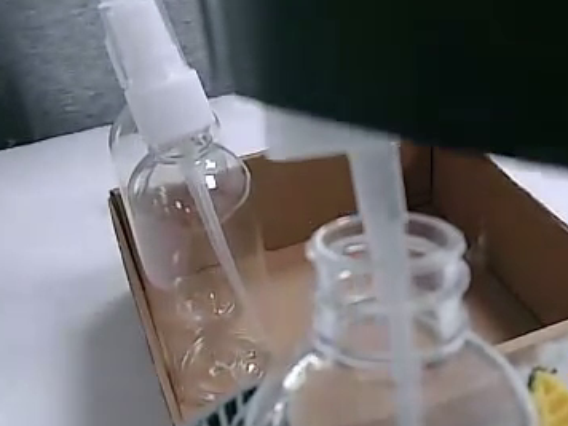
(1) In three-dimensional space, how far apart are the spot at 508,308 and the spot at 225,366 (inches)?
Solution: 4.7 in
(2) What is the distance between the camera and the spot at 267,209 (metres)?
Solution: 0.335 m
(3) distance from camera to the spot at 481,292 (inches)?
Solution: 12.0 in
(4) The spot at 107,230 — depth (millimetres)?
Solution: 379 mm
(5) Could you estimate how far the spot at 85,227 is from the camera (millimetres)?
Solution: 384 mm
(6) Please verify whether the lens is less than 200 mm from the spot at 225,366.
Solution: No
